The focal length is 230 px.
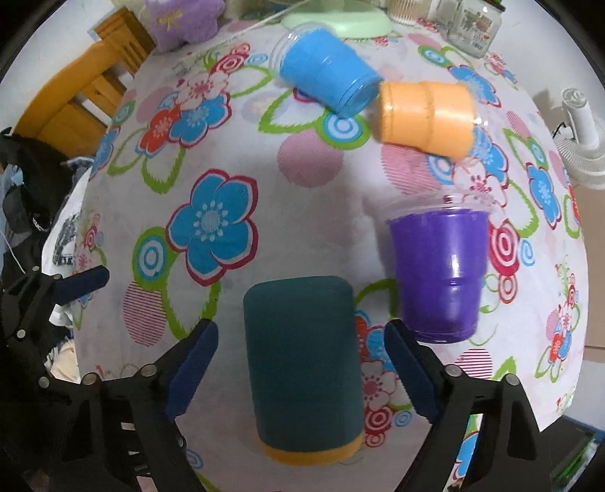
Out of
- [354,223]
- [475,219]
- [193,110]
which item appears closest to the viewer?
[475,219]

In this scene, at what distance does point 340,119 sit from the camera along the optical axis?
0.592ft

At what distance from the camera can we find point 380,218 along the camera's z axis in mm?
167

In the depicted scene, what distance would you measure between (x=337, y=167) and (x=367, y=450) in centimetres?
23.8

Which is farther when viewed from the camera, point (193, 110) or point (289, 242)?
point (193, 110)

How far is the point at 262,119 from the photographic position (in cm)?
18.9

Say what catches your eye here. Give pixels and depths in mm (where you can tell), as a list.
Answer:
- glass jar (469, 30)
- purple cup (440, 273): 102 mm
- dark teal cup (302, 363): 106 mm
- white fan (582, 136)
- blue cup (324, 72): 138 mm
- orange cup (427, 115): 123 mm

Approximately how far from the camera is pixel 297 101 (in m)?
0.188

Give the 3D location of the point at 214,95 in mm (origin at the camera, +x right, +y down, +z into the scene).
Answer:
(-96, -183, 201)

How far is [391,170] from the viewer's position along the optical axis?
0.171 metres

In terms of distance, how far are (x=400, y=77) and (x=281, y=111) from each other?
148 mm

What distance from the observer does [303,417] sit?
0.325 ft

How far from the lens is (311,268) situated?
166 millimetres

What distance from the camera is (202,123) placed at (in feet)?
0.639

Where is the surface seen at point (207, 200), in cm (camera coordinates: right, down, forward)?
(-7.8, -4.9, 18.1)

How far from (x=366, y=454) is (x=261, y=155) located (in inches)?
10.70

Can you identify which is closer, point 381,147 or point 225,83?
point 381,147

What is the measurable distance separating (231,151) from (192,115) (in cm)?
8.4
